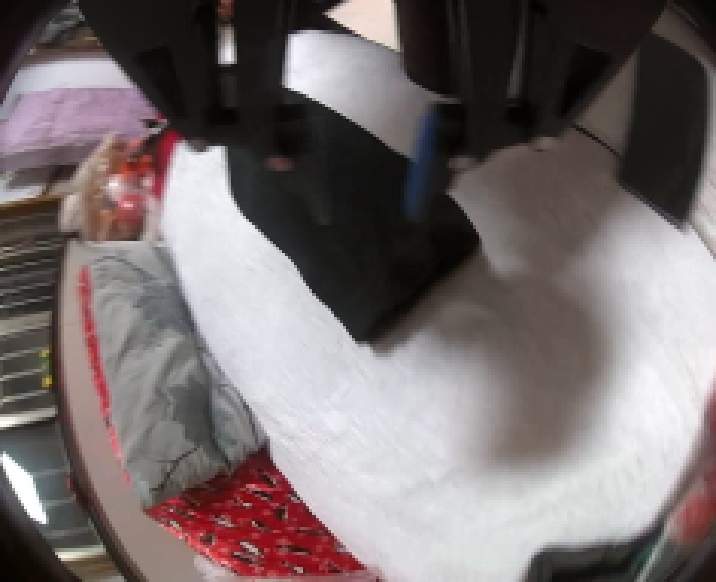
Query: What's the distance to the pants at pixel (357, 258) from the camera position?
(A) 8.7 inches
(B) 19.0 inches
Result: (A) 8.7 inches
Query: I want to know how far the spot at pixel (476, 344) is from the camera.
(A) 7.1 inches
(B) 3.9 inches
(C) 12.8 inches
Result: (A) 7.1 inches
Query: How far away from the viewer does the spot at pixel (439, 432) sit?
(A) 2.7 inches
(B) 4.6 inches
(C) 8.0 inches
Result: (C) 8.0 inches
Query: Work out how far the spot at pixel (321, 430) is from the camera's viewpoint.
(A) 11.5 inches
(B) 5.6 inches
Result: (A) 11.5 inches
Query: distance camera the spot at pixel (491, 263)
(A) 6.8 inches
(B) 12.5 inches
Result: (A) 6.8 inches
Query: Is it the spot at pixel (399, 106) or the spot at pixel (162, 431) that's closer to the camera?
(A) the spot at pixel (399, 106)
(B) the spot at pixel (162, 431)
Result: (A) the spot at pixel (399, 106)
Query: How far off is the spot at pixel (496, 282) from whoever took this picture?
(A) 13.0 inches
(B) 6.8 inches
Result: (B) 6.8 inches
